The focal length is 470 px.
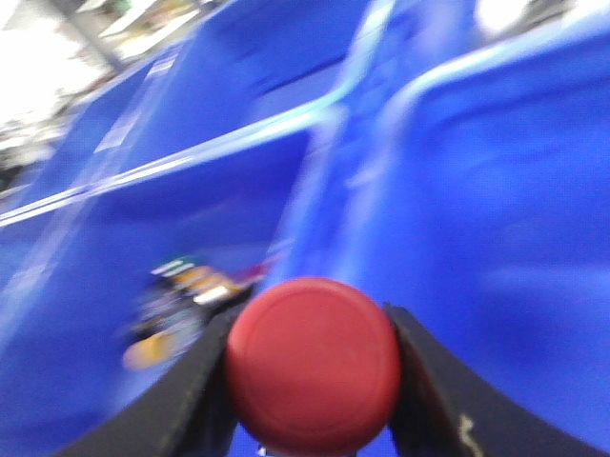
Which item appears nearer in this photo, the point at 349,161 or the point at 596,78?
the point at 596,78

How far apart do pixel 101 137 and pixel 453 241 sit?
948 mm

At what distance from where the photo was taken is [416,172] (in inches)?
11.16

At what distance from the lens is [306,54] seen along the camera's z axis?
717 mm

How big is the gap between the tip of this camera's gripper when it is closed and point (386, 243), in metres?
0.146

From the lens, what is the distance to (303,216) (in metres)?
0.293

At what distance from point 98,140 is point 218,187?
688mm

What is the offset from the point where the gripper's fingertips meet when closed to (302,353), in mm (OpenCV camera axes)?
(-2, -5, -26)

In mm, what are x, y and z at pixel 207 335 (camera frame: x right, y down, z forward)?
(-22, 25, 100)

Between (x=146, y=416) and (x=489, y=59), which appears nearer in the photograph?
(x=146, y=416)

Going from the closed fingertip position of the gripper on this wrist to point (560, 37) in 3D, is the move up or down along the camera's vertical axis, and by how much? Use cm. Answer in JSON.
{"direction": "up", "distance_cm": 12.2}

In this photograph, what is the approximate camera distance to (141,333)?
0.603 meters

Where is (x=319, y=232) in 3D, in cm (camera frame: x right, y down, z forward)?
(0.7, 0.9, 29.7)

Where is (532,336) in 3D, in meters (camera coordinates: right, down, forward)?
(0.153, 0.081, 0.322)

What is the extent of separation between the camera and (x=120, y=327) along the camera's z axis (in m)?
0.634

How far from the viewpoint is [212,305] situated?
503 millimetres

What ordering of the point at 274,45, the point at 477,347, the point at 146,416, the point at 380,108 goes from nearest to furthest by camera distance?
the point at 146,416 < the point at 477,347 < the point at 380,108 < the point at 274,45

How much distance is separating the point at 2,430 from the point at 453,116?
1.867 ft

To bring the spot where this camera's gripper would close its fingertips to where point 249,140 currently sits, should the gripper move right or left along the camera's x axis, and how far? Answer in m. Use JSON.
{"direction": "left", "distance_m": 0.053}

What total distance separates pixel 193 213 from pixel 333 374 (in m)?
0.492

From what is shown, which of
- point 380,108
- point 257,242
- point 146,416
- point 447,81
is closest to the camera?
point 146,416

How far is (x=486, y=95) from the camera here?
0.898 ft

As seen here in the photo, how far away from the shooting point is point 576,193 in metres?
0.319

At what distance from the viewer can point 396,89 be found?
393 millimetres

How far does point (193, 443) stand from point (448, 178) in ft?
0.884

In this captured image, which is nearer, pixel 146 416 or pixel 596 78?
pixel 146 416

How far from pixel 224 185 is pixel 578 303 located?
332mm
